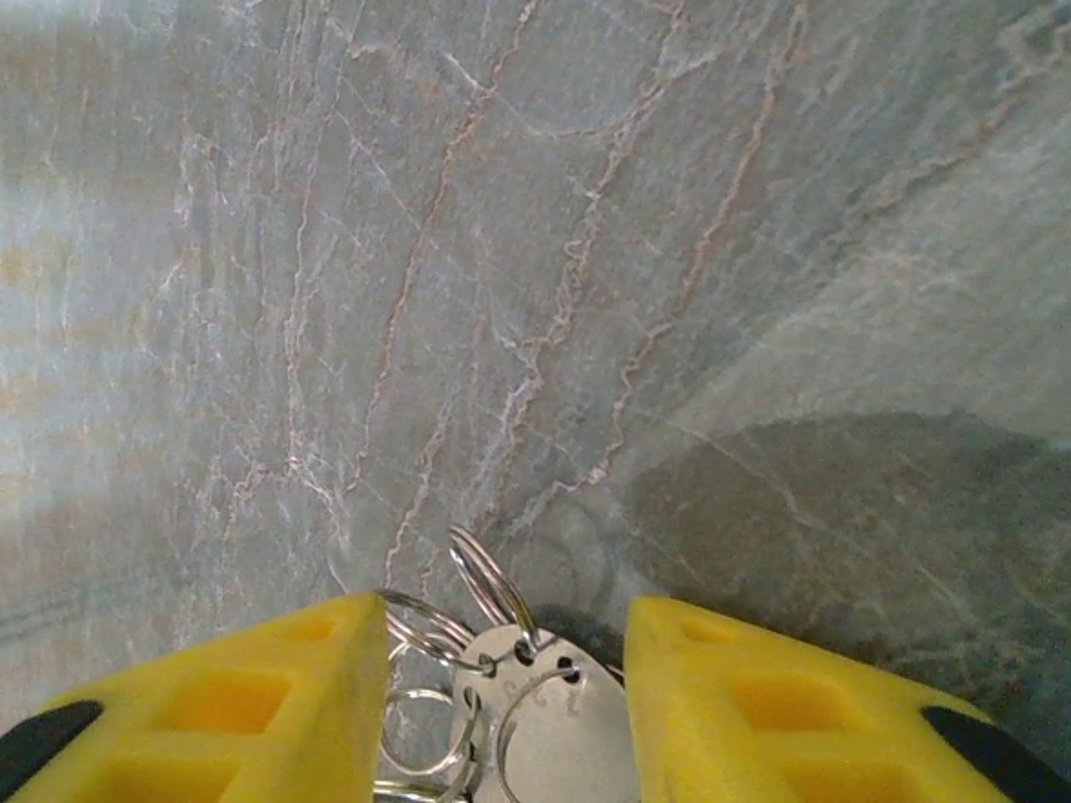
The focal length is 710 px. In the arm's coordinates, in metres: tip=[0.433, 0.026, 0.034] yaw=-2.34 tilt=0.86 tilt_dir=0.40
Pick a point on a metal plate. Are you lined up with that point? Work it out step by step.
Metal plate: at (569, 749)
Where the gripper would land if lowered vertically: (582, 591)
Gap right in the picture: about -0.003 m
Gap up in the picture: about -0.028 m
Picture right, in the arm's axes = (cos(yaw), sin(yaw)) = (cos(-2.34), sin(-2.34)) = (-0.696, -0.718)
Picture up, in the arm's axes = (-sin(yaw), cos(yaw)) = (0.718, -0.696)
Move = gap right * picture right + gap up * picture up = -0.003 * (-0.696, -0.718) + (-0.028) * (0.718, -0.696) = (-0.018, 0.022) m
Target = tip + move = (0.433, 0.026) + (-0.018, 0.022) = (0.415, 0.048) m
Distance to move = sqrt((-0.018)^2 + 0.022^2) = 0.028 m
Lined up (within 0.02 m)? 0.028 >= 0.02, so no
